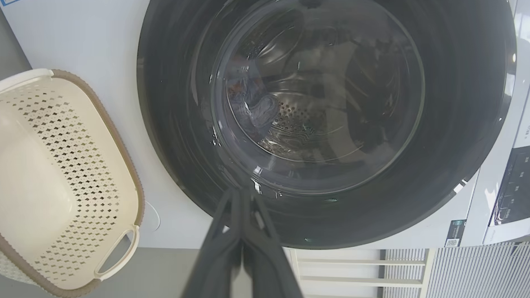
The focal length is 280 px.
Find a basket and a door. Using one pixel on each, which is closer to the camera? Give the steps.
Basket: pixel (29, 185), depth ≈ 44.2 cm
Door: pixel (170, 89), depth ≈ 36.9 cm
Comparison: 36.9 < 44.2
Closer: door
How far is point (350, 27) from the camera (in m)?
0.34
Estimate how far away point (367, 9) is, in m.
0.33
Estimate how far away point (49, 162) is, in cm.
47.2
